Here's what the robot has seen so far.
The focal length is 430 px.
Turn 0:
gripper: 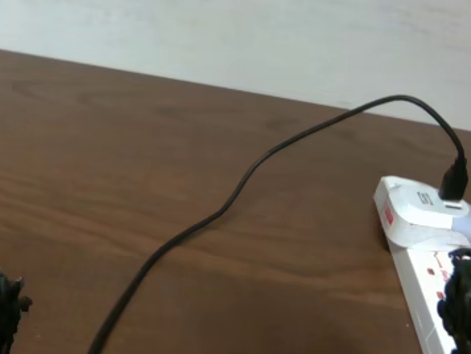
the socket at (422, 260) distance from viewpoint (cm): 32.4
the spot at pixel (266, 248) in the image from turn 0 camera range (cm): 35.3
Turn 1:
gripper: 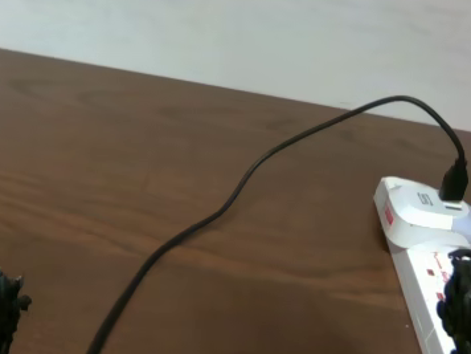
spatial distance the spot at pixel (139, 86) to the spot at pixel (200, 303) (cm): 36.5
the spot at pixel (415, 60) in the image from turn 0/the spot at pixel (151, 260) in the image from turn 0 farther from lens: spot at pixel (415, 60) in the image from turn 0
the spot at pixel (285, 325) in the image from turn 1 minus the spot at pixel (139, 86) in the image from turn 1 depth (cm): -28.5
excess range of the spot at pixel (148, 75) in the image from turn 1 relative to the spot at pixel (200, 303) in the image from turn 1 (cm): 31.8
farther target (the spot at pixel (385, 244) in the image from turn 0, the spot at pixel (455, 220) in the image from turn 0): spot at pixel (385, 244) in the image from turn 0
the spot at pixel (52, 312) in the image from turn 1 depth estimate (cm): 27.9
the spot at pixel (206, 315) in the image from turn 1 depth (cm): 29.3
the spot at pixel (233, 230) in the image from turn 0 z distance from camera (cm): 36.8
